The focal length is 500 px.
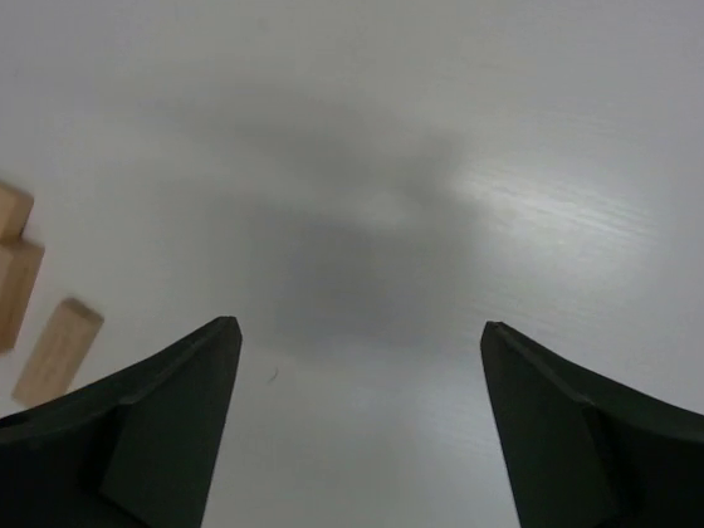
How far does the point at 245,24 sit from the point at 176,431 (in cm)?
23.5

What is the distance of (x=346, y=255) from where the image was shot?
280 mm

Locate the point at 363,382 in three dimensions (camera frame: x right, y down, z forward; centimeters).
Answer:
(0.7, 7.0, 29.1)

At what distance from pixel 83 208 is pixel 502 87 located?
0.250 metres

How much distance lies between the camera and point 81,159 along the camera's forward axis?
0.966ft

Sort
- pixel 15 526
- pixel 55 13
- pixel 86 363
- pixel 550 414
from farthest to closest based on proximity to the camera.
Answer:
pixel 86 363 > pixel 55 13 > pixel 550 414 > pixel 15 526

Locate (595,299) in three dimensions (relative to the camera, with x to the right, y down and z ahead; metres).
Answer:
(0.132, 0.019, 0.264)

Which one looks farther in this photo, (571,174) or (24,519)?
(571,174)

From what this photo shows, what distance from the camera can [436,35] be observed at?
0.255 metres

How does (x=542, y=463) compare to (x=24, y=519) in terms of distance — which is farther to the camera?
(x=542, y=463)

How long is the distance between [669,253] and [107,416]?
27.2 cm

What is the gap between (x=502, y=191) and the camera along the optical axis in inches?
10.31

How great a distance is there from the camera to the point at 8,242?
0.295 meters

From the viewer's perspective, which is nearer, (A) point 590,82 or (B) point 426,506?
(A) point 590,82

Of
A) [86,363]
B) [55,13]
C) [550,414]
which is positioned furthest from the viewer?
[86,363]

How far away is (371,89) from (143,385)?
0.695 feet

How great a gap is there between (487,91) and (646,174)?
93 mm

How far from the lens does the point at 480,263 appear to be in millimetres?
270

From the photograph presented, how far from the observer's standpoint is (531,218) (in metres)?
0.262

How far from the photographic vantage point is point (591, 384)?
0.092 meters

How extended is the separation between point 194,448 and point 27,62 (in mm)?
284

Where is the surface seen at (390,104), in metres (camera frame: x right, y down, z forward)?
(0.021, -0.085, 0.264)

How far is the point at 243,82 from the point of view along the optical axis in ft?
0.897
